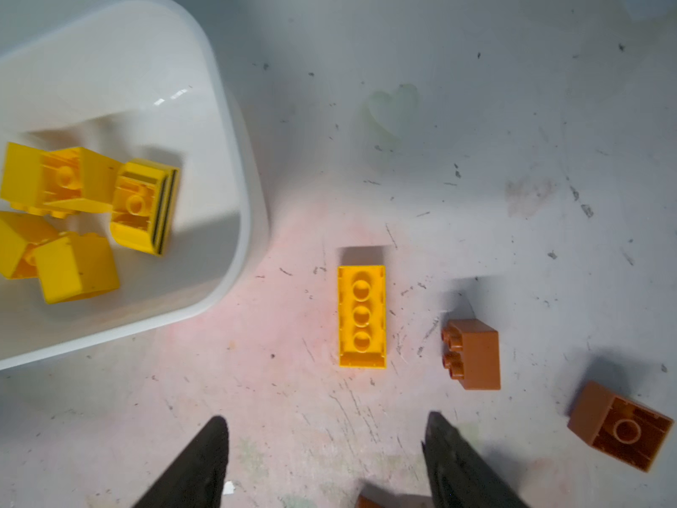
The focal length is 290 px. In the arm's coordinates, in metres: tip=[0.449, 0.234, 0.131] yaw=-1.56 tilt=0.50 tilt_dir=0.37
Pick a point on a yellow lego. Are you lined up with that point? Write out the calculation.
Yellow lego: at (361, 281)
Going straight down, the gripper lands at: (346, 344)
Offset right in the picture: about 0.010 m
Offset up in the picture: about 0.041 m
Picture right, in the arm's axes = (cos(yaw), sin(yaw)) = (cos(-1.56), sin(-1.56)) = (0.011, -1.000)
Picture up, in the arm's axes = (-sin(yaw), cos(yaw)) = (1.000, 0.011)
Move = offset right * picture right + offset up * picture up = 0.010 * (0.011, -1.000) + 0.041 * (1.000, 0.011) = (0.041, -0.010) m
Target = tip + move = (0.449, 0.234) + (0.041, -0.010) = (0.490, 0.224) m
Length of the move = sqrt(0.041^2 + (-0.010)^2) = 0.042 m
Lined up (within 0.02 m)? 0.042 >= 0.02, so no
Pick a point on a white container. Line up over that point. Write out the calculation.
White container: at (113, 85)
Going straight down, the gripper lands at: (346, 344)
Offset right in the picture: about -0.157 m
Offset up in the picture: about 0.166 m
Picture right, in the arm's axes = (cos(yaw), sin(yaw)) = (cos(-1.56), sin(-1.56)) = (0.011, -1.000)
Picture up, in the arm's axes = (-sin(yaw), cos(yaw)) = (1.000, 0.011)
Move = offset right * picture right + offset up * picture up = -0.157 * (0.011, -1.000) + 0.166 * (1.000, 0.011) = (0.164, 0.159) m
Target = tip + move = (0.449, 0.234) + (0.164, 0.159) = (0.613, 0.393) m
Length of the move = sqrt(0.164^2 + 0.159^2) = 0.228 m
Lined up already (within 0.02 m)? 0.228 >= 0.02, so no
